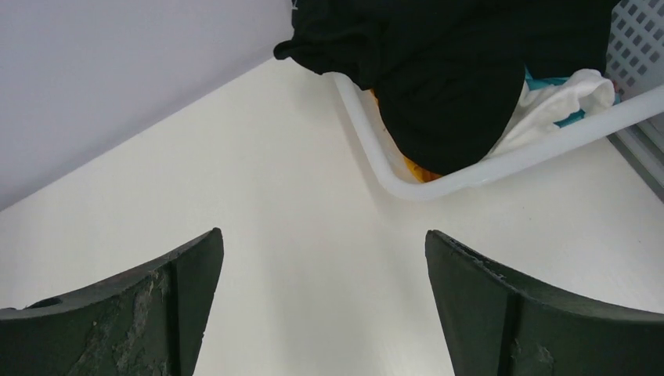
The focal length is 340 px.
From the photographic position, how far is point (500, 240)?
0.325 meters

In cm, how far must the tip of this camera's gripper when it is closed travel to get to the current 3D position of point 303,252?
24.8

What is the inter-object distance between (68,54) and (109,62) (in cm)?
4.5

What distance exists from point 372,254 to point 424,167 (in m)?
0.115

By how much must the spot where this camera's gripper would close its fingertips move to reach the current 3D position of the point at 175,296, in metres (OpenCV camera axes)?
(-0.043, 0.011, -0.048)

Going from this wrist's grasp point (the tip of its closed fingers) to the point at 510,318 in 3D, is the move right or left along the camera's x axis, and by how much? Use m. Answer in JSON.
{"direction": "right", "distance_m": 0.046}

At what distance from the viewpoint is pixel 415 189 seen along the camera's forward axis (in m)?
0.265

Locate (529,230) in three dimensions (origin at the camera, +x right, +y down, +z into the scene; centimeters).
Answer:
(18.8, 3.8, 32.0)

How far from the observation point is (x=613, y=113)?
0.240 m

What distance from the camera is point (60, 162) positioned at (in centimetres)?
58.6

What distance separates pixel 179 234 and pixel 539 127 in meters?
0.436

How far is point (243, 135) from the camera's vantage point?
0.487m

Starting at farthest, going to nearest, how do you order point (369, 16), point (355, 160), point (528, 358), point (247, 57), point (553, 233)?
point (247, 57)
point (355, 160)
point (553, 233)
point (369, 16)
point (528, 358)

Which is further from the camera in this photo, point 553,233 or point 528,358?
point 553,233

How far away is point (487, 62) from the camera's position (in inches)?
10.41

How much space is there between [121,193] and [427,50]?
1.643ft

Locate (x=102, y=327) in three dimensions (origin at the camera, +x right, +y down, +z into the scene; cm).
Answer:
(-4.7, 2.8, 6.9)

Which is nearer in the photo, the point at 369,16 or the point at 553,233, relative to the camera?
the point at 369,16

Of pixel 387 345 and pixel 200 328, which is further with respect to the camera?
pixel 387 345

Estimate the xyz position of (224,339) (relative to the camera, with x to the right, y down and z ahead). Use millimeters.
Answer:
(-124, 171, 385)

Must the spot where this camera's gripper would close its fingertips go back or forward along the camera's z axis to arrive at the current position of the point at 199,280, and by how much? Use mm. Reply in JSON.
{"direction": "back", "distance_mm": 29}

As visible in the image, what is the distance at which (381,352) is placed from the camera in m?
0.325

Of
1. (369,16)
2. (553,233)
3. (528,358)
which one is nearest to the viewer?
(528,358)

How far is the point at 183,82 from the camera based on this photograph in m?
0.526

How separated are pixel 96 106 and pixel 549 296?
0.621 metres

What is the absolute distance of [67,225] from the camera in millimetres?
549

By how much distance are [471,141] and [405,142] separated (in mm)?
56
